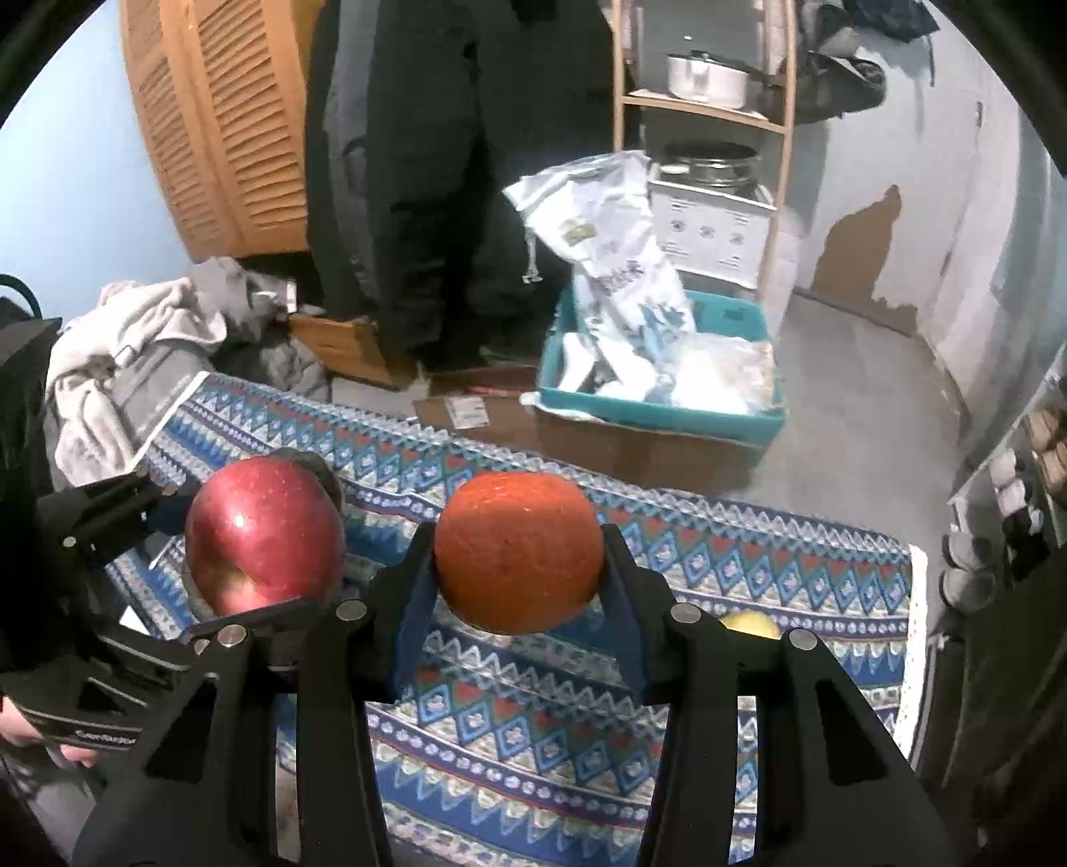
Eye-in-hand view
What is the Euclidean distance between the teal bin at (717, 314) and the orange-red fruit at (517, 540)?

Around 0.683 meters.

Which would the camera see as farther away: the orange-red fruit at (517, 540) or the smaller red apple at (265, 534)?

I'd go with the smaller red apple.

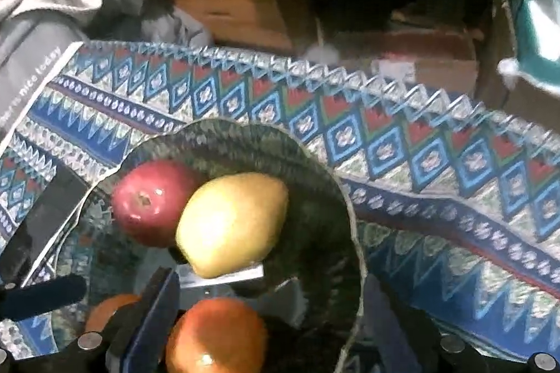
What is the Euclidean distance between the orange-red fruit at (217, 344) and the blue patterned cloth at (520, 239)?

Around 0.195 meters.

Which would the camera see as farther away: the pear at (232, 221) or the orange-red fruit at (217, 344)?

I'd go with the pear.

